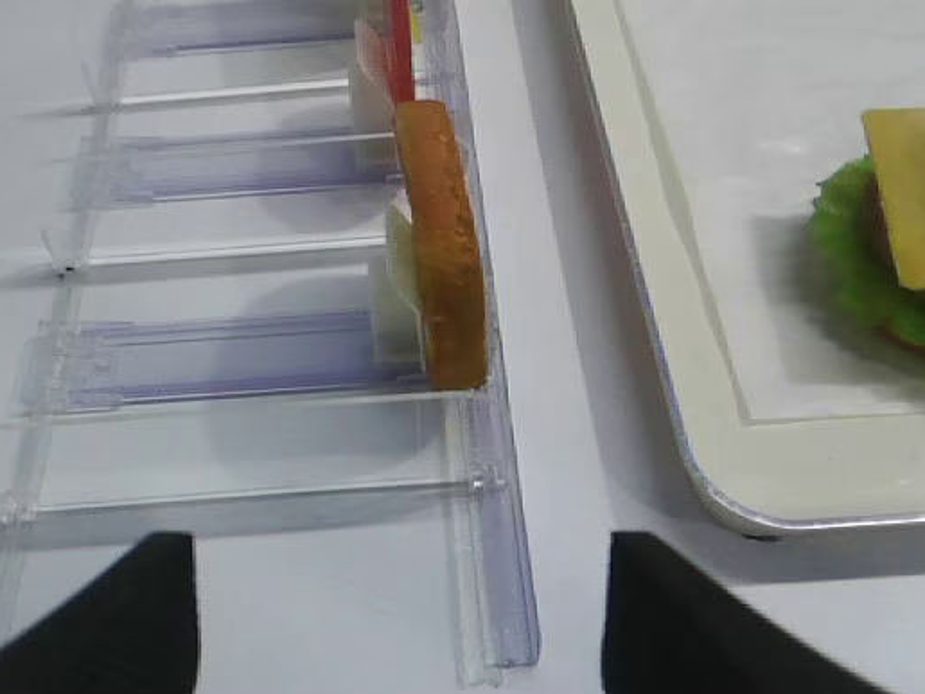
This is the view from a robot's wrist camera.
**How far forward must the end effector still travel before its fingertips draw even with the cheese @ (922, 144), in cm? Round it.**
~23 centimetres

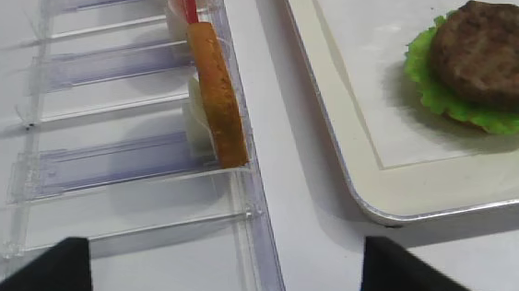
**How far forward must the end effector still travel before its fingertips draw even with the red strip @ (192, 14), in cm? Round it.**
~27 centimetres

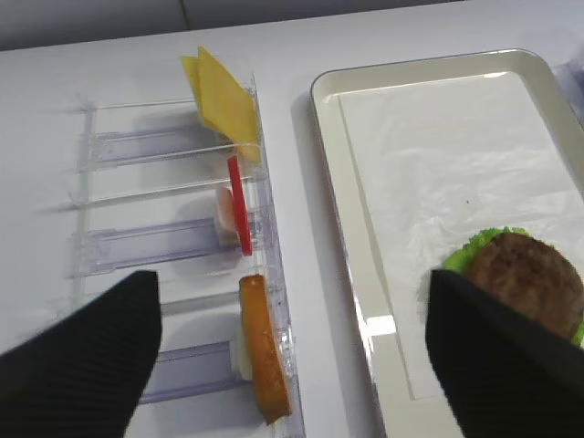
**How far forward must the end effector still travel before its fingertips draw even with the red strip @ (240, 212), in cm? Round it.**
~23 centimetres

